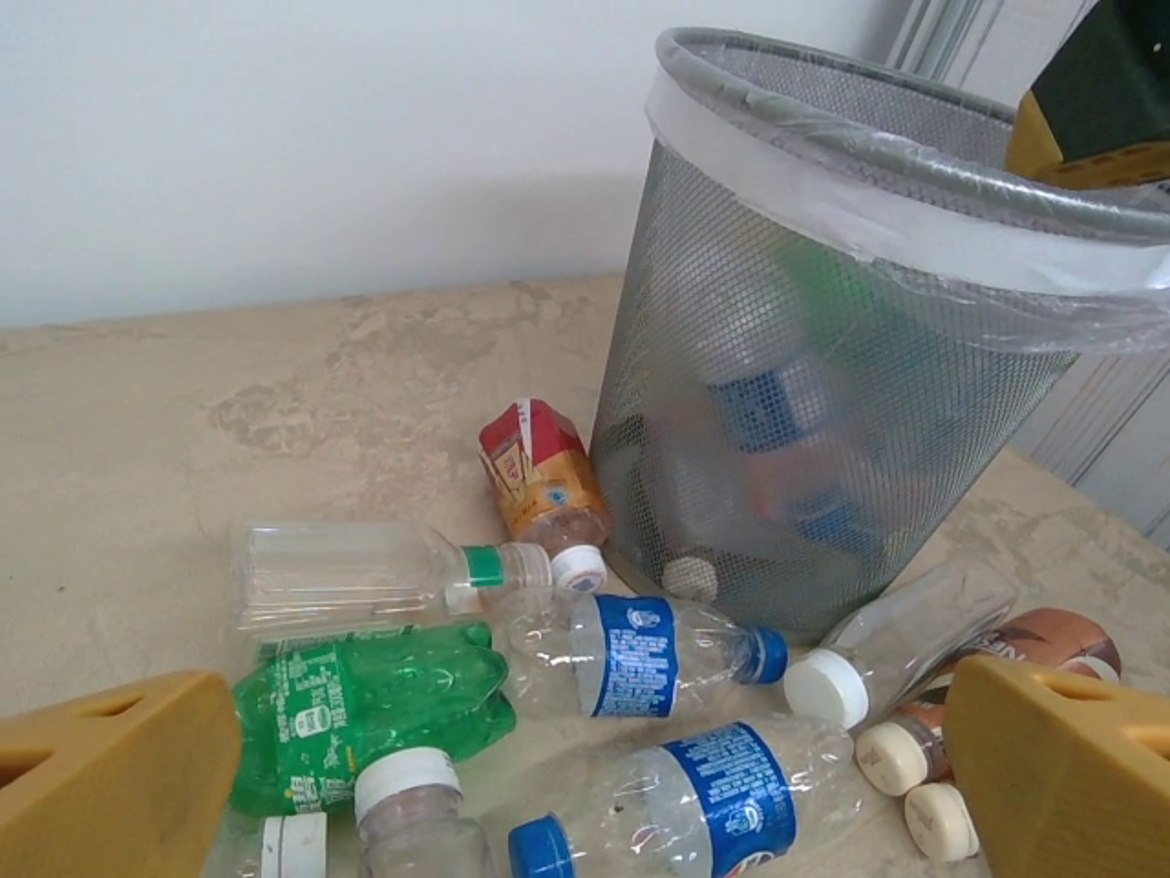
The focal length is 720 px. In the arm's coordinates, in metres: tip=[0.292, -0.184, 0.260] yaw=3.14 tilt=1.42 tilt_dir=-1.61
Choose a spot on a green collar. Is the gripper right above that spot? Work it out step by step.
Green collar: pixel (483, 566)
Spot straight below the gripper: below the image
Error right in the image ≈ -0.010 m
Error up in the image ≈ 0.207 m
Image right, in the arm's axes = (cos(yaw), sin(yaw)) = (cos(3.14), sin(3.14)) = (-1.000, 0.002)
Image up, in the arm's axes = (-sin(yaw), cos(yaw)) = (-0.002, -1.000)
Move = error right × image right + error up × image up = -0.010 × (-1.000, 0.002) + 0.207 × (-0.002, -1.000) = (0.010, -0.207) m
Goal = tip + move = (0.292, -0.184) + (0.010, -0.207) = (0.302, -0.391) m
Length of the move = √(0.010² + (-0.207)²) = 0.207 m
Lined up (within 0.02 m)? 0.207 ≥ 0.02, so no
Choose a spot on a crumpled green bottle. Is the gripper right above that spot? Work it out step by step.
Crumpled green bottle: pixel (368, 705)
Spot straight below the gripper: below the image
Error right in the image ≈ -0.049 m
Error up in the image ≈ 0.123 m
Image right, in the arm's axes = (cos(yaw), sin(yaw)) = (cos(3.14), sin(3.14)) = (-1.000, 0.002)
Image up, in the arm's axes = (-sin(yaw), cos(yaw)) = (-0.002, -1.000)
Move = error right × image right + error up × image up = -0.049 × (-1.000, 0.002) + 0.123 × (-0.002, -1.000) = (0.049, -0.123) m
Goal = tip + move = (0.292, -0.184) + (0.049, -0.123) = (0.341, -0.307) m
Length of the move = √(0.049² + (-0.123)²) = 0.132 m
Lined up (within 0.02 m)? 0.132 ≥ 0.02, so no
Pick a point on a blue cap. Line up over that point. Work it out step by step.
Blue cap: pixel (542, 849)
Spot straight below the gripper: below the image
Error right in the image ≈ 0.029 m
Error up in the image ≈ 0.074 m
Image right, in the arm's axes = (cos(yaw), sin(yaw)) = (cos(3.14), sin(3.14)) = (-1.000, 0.002)
Image up, in the arm's axes = (-sin(yaw), cos(yaw)) = (-0.002, -1.000)
Move = error right × image right + error up × image up = 0.029 × (-1.000, 0.002) + 0.074 × (-0.002, -1.000) = (-0.029, -0.074) m
Goal = tip + move = (0.292, -0.184) + (-0.029, -0.074) = (0.263, -0.258) m
Length of the move = √((-0.029)² + (-0.074)²) = 0.079 m
Lined up before the move (within 0.02 m)? 0.079 ≥ 0.02, so no
